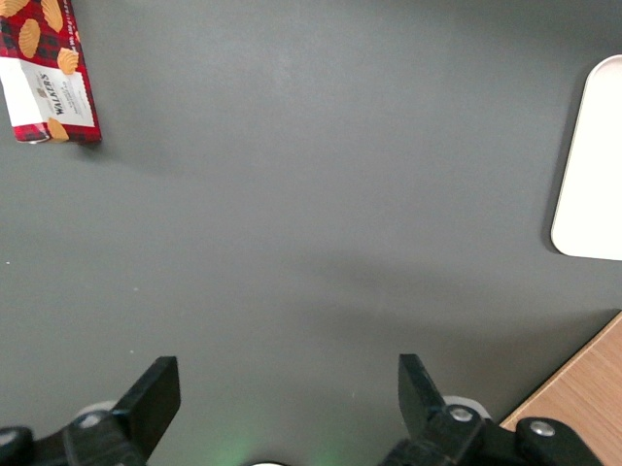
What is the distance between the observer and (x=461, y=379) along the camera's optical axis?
1.963 feet

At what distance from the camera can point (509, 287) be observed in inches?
22.00

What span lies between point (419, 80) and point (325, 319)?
14.62 inches

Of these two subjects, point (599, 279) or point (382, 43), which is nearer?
point (382, 43)

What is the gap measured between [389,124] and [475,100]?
118mm

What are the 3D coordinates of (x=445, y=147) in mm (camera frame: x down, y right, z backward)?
(-126, 182, -519)

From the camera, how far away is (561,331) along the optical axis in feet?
1.869

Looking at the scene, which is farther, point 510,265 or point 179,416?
point 179,416

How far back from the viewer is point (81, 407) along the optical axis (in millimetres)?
659

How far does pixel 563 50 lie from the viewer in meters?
0.482

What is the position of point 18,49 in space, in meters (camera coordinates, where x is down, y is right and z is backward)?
(-0.220, -0.344, -0.439)

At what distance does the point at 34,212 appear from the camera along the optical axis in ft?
1.901

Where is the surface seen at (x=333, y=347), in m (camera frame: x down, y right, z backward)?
(0.174, 0.032, -0.600)

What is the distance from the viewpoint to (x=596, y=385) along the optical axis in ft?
1.667

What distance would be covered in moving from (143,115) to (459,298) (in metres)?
0.535

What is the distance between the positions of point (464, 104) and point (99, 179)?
0.533 metres

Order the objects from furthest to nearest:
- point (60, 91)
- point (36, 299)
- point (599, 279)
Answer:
point (36, 299), point (599, 279), point (60, 91)

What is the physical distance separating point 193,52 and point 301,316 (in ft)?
1.344

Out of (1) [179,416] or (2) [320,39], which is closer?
(2) [320,39]

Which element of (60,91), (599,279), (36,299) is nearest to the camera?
(60,91)

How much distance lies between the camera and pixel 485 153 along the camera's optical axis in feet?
1.697

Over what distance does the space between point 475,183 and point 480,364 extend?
0.286m

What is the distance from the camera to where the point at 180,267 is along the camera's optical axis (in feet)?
1.920
